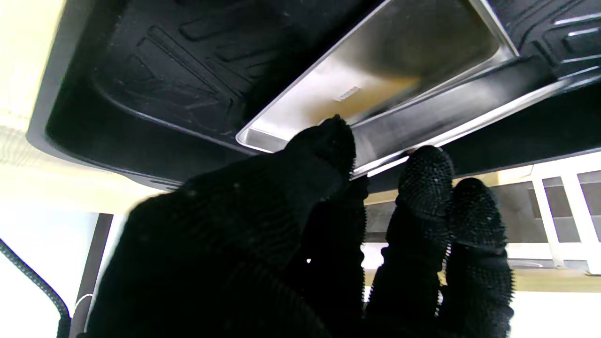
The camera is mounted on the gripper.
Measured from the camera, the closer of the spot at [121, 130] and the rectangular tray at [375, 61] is the rectangular tray at [375, 61].
